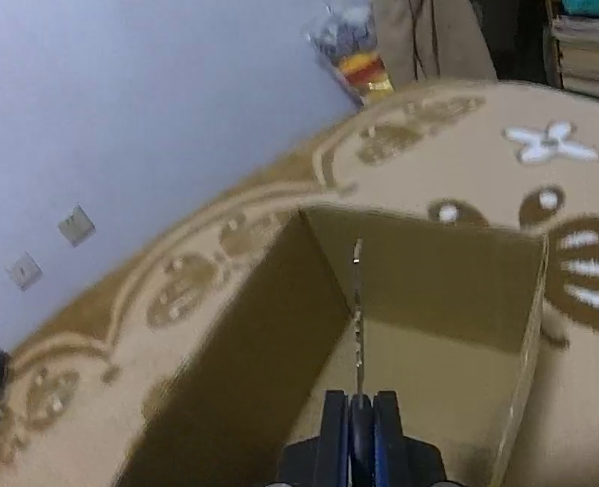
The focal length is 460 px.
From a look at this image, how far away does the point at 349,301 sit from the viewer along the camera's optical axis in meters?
0.31

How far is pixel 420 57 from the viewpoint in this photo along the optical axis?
1147 millimetres

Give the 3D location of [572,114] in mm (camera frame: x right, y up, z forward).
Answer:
(303, 155, 441)

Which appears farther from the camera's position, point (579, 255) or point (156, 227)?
point (156, 227)

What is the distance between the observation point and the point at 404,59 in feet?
3.78

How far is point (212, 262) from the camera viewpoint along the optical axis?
1.551 ft

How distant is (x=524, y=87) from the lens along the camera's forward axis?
0.54m

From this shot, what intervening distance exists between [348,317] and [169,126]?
103.6 centimetres

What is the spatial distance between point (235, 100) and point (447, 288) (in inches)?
44.32

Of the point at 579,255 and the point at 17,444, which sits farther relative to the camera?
the point at 17,444

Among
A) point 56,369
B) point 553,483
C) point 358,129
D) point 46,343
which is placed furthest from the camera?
point 358,129

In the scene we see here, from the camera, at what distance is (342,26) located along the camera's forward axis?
1.19 meters

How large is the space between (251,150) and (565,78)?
89.7cm

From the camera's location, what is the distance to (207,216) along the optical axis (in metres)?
0.56

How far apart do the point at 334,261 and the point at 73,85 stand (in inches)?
41.62

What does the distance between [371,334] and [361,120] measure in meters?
0.39

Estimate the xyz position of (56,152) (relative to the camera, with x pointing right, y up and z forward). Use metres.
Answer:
(-0.646, 0.249, 1.081)

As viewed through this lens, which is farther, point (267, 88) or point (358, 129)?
point (267, 88)

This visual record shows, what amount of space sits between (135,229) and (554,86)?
122.0cm

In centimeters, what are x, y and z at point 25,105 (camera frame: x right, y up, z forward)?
(-71.2, 36.5, 99.5)

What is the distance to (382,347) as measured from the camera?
0.30 meters

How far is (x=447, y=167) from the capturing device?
432mm

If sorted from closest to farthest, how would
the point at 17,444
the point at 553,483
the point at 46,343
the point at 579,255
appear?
the point at 553,483 < the point at 579,255 < the point at 17,444 < the point at 46,343
